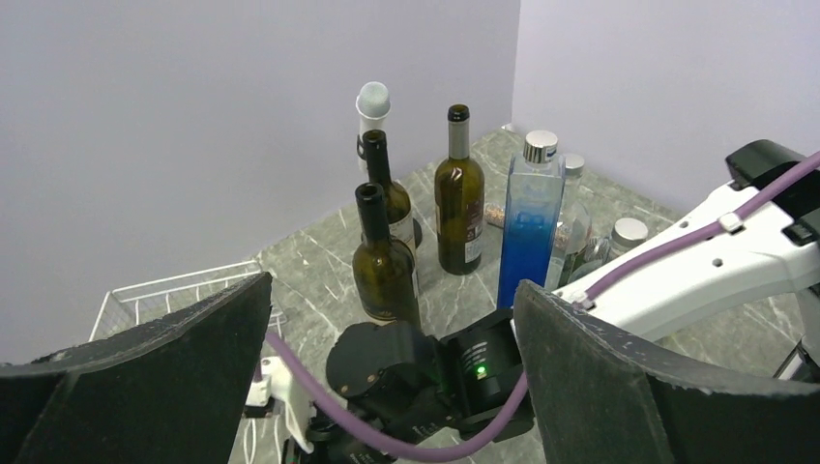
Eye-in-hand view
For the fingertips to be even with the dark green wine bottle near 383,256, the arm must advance 19.9 centimeters.
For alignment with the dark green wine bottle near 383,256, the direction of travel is left.
